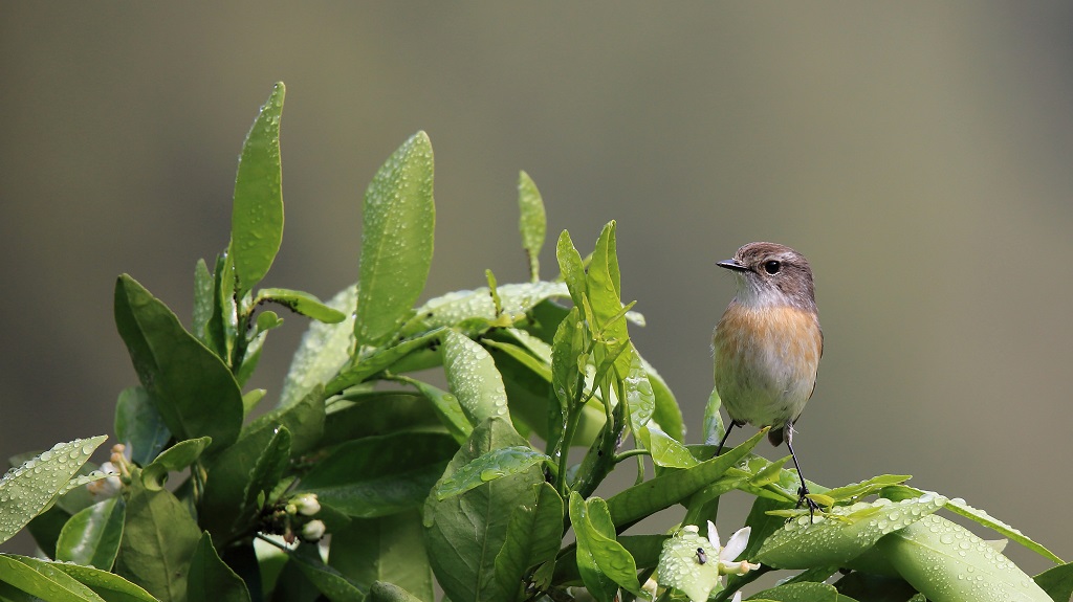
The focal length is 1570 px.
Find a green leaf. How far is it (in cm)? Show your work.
Location: (395, 239)
Opposite edges: (375, 343), (418, 132)
Size in pixels = √((418 - 375)² + (343 - 132)²) = 215 px
Real size ≈ 8.4 cm
Distance from the camera = focal length · real size / size in pixels = 1570 · 8.4 / 215 = 61.3 cm
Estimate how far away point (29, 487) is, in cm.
50.8
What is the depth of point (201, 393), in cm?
57.8
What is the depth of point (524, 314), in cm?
64.5
